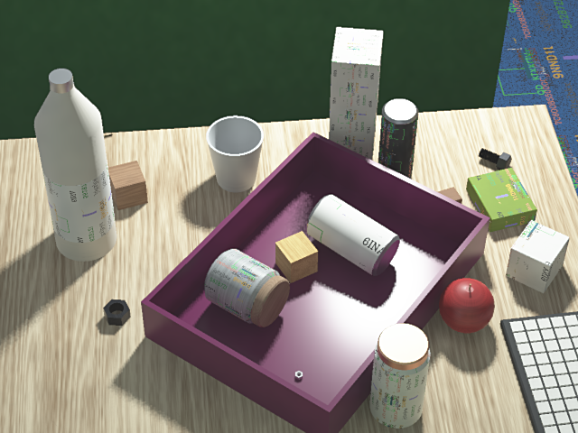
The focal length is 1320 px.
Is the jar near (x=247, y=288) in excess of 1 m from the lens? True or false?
True.
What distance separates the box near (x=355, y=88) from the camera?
1.89 m.
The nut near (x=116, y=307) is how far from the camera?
1.82 m.
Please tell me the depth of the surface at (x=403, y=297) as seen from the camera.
1.84 m.
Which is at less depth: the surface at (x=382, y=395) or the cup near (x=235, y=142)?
The surface at (x=382, y=395).
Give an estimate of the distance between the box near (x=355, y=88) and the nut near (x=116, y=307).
0.46 m.
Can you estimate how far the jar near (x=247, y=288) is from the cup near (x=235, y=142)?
0.31 m.
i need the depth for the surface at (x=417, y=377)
1.61 m.
